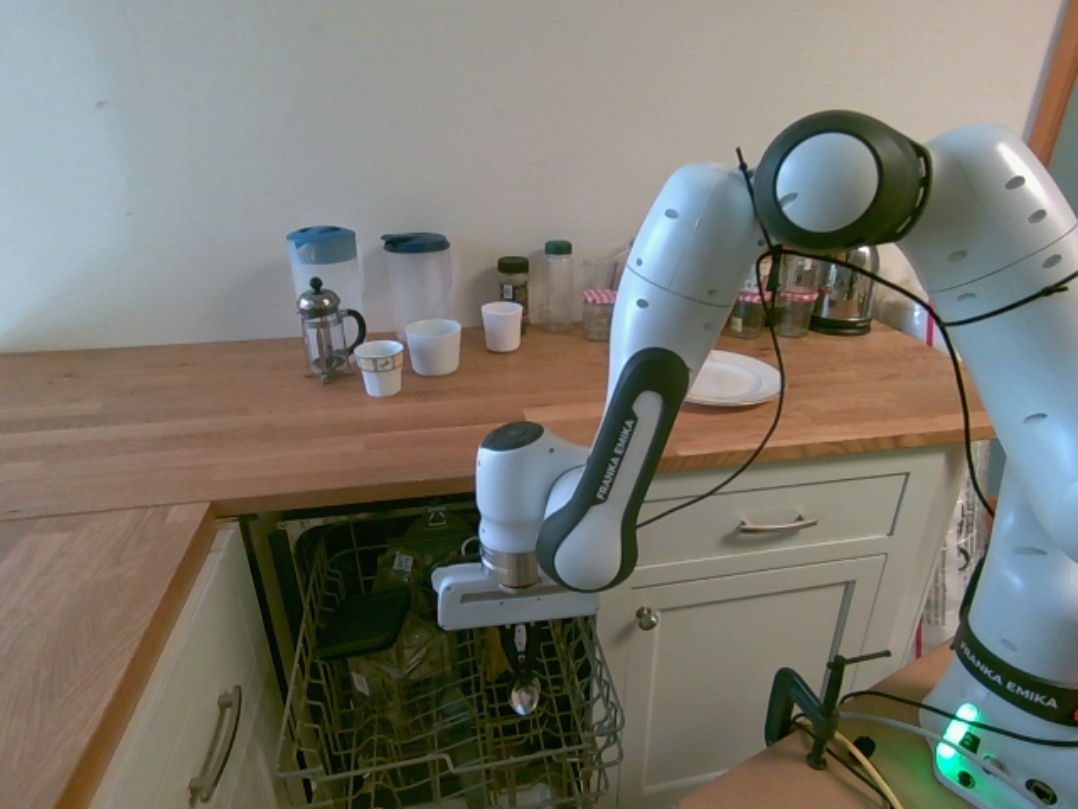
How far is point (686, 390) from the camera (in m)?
0.623
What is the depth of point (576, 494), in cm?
64.8
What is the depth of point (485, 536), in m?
0.764
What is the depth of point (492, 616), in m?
0.815
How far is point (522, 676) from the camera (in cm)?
86.9
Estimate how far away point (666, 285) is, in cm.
60.6
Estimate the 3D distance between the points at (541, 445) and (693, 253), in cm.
25.7
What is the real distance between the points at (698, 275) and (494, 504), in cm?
32.2
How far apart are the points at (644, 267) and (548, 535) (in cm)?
27.0
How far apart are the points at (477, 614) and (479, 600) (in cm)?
1.9
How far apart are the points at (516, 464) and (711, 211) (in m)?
0.316
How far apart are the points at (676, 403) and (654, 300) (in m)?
0.096
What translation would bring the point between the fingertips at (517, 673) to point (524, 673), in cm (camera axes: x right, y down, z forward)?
0.9, -0.5, -1.4
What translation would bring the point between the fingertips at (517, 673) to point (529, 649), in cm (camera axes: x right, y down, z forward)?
1.6, -4.1, -2.8
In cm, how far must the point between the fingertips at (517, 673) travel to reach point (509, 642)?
6.4
